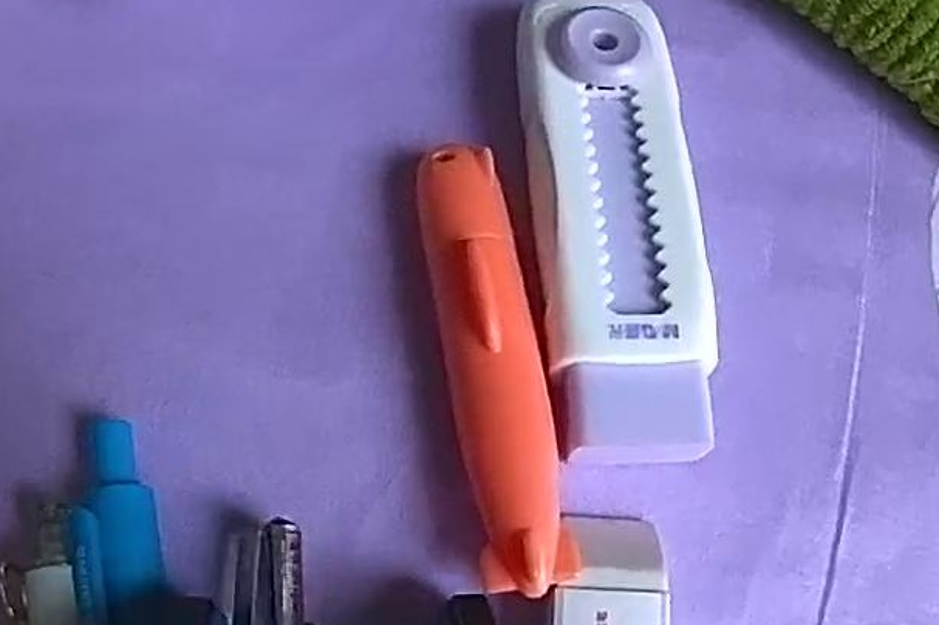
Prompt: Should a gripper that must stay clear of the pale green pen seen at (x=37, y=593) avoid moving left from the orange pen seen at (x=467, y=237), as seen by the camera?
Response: yes

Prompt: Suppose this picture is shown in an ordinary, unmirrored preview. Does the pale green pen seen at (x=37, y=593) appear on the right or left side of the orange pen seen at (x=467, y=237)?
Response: left

